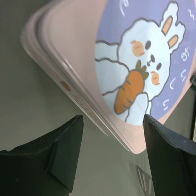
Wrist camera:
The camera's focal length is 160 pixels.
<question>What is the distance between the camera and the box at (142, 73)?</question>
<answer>Around 16.0 cm</answer>
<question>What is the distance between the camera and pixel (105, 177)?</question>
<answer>Around 25.0 cm</answer>
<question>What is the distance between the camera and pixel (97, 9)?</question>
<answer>Around 12.1 cm</answer>
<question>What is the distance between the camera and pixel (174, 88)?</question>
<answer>Around 19.0 cm</answer>
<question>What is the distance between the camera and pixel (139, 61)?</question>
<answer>Around 15.5 cm</answer>
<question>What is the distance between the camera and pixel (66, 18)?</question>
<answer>Around 11.0 cm</answer>
